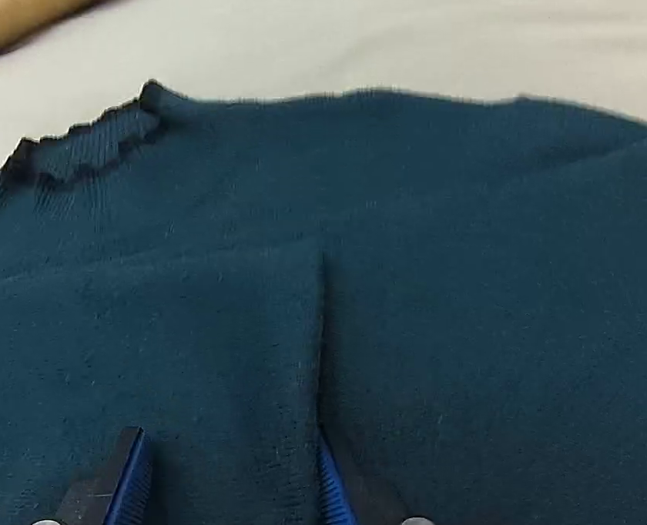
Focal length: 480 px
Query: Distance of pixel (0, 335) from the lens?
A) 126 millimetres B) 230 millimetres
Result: A)
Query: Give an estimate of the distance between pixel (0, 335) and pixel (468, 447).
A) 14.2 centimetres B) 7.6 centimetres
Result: A)
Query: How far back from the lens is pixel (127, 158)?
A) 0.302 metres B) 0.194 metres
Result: B)
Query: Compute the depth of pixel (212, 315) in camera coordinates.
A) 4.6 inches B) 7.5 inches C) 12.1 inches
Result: A)
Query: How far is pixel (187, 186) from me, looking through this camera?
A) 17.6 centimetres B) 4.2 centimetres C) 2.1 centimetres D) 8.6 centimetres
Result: A)
